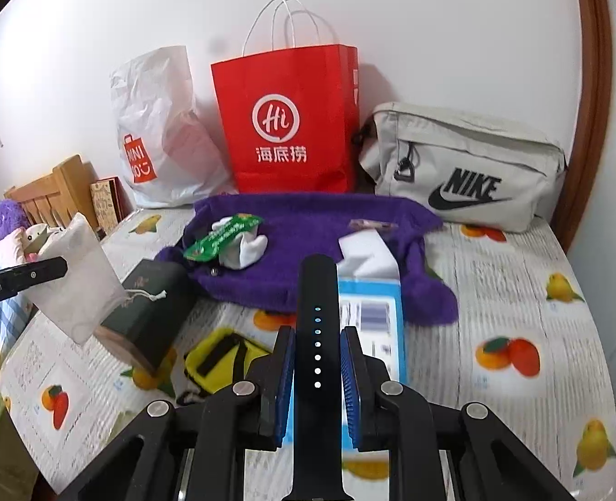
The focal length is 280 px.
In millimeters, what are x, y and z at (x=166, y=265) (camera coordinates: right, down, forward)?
(-166, 16, 301)

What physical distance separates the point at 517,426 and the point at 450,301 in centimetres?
16.0

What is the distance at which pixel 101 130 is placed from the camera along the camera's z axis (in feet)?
2.210

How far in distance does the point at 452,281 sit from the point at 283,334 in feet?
0.952

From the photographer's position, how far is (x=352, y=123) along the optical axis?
0.440 metres

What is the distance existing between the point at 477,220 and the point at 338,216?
0.761ft

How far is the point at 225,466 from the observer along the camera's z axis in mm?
48

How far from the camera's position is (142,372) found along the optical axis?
0.833ft

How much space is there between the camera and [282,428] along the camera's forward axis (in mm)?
69

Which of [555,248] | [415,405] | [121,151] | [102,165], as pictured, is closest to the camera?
[415,405]

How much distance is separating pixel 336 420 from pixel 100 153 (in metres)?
1.046

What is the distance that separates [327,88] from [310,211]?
20.1 centimetres

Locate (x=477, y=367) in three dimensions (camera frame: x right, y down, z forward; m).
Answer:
(0.170, 0.116, 0.227)

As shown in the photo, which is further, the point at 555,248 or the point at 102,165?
the point at 102,165

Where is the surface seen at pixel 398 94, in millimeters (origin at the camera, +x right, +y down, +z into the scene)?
(167, -297, 453)

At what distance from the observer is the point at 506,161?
0.341 m

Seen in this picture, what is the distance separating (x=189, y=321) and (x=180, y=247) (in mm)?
119

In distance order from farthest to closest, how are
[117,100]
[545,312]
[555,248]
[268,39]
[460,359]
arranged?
[268,39] > [117,100] > [555,248] > [545,312] > [460,359]

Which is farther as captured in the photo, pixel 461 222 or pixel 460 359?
pixel 461 222

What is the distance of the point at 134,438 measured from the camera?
5.0cm

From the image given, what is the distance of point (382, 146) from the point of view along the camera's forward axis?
423mm

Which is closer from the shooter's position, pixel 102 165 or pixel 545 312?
pixel 545 312

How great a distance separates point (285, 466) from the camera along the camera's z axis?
179 millimetres
